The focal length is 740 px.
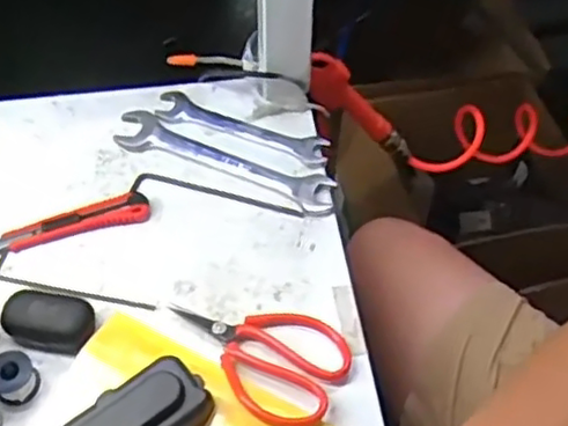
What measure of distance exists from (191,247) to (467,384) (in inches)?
9.92

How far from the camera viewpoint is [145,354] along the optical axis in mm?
509

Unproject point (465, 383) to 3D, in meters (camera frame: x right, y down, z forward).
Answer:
(0.148, 0.139, 0.609)

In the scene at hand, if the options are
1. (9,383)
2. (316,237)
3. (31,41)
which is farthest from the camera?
(31,41)

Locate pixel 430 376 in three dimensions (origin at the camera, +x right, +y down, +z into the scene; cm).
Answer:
(12.1, 13.5, 61.6)

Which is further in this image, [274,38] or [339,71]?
[339,71]

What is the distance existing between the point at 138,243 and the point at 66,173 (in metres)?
0.102

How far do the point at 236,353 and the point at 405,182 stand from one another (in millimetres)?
647

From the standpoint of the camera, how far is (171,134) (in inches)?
24.83

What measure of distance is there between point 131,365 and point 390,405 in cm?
25.3

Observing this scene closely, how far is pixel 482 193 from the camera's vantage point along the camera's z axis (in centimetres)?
125.9

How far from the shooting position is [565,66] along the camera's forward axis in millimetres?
1509

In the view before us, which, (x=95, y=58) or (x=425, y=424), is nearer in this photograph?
(x=425, y=424)

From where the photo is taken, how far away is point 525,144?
0.938 meters

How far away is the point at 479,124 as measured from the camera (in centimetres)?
83.6

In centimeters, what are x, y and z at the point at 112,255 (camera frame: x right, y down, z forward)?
(-13.0, 3.2, 55.7)

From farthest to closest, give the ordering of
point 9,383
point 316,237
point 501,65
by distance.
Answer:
point 501,65, point 316,237, point 9,383

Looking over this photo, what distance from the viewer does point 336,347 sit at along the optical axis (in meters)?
0.512

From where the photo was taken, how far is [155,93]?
662 mm

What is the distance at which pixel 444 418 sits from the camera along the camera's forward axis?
61.6 centimetres

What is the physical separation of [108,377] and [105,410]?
0.043 metres

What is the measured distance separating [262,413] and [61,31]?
54.06 inches
